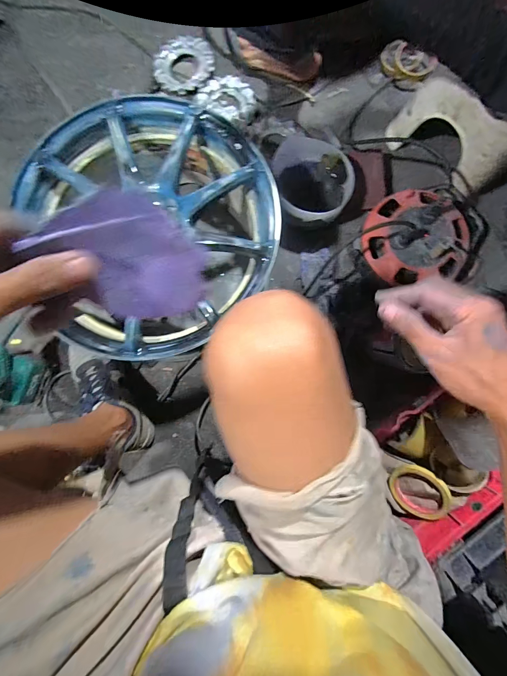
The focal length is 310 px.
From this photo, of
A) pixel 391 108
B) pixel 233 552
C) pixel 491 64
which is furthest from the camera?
pixel 391 108

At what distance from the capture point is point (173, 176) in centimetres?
51.4

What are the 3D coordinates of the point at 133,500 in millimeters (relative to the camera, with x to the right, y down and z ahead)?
(-144, 194, 370)

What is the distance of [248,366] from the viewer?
20.8cm

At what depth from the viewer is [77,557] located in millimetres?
298

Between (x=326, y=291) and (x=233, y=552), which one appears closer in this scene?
(x=233, y=552)

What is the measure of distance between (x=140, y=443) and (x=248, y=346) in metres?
0.500

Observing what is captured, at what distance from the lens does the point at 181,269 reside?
0.212 metres

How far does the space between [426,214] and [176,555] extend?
0.661 meters

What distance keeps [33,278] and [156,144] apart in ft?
1.715

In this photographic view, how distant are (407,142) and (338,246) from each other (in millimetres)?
246

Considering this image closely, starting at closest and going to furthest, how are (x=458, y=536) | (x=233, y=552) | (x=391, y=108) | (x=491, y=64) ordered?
(x=233, y=552)
(x=491, y=64)
(x=458, y=536)
(x=391, y=108)

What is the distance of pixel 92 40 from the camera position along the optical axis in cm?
71.7

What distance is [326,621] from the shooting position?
246mm

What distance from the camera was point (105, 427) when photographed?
522mm

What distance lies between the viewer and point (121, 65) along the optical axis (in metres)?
0.710

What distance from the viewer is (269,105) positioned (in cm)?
69.4

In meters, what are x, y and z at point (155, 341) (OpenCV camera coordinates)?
(-0.160, 0.006, 0.502)

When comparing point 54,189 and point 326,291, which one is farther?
point 326,291

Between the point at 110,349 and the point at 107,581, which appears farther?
the point at 110,349

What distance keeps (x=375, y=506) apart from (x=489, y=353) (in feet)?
0.549

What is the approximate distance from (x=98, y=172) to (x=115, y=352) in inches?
13.98

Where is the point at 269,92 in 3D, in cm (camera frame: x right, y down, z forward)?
(3.6, -55.2, 69.8)
